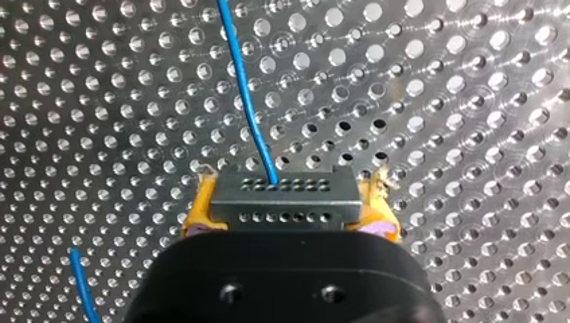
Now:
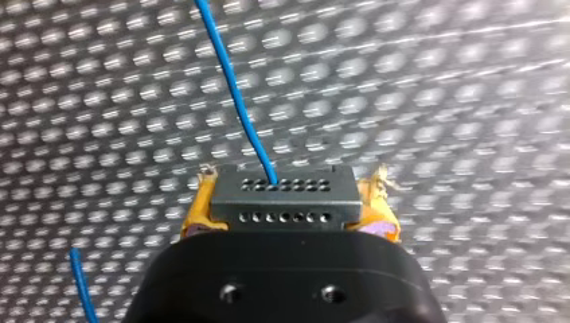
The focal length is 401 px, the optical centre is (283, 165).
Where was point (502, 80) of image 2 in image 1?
out of view
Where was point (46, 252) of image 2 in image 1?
[144, 226]
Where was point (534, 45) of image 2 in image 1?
out of view
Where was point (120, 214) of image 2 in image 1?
hidden
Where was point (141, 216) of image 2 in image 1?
hidden
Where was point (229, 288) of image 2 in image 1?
on the gripper
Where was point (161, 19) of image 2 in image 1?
out of view
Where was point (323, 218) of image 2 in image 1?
moved
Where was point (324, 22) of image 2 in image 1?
out of view
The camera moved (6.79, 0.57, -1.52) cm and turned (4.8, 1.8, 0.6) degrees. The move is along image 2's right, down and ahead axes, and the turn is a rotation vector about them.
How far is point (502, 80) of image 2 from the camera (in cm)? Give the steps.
In image 1: out of view, so can't triangulate
Depth ≈ 20.6 cm
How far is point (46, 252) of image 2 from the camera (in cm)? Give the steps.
In image 1: (144, 226)
Lens distortion: small
Without the rotation = (144, 226) rotated by (-4.8, -1.8, -0.6) degrees = (128, 263)
Shift in x = 128 − 46 = 82 px
Pixels from centre = 128 − 283 = -155 px
Depth = (focal length × move right − pixels from centre × move ahead) ÷ shift = (401 × 6.79 − (-155) × (-1.52)) ÷ 82 = (2722.79 − 235.6) ÷ 82 = 2487.19 ÷ 82 = 30.3 cm
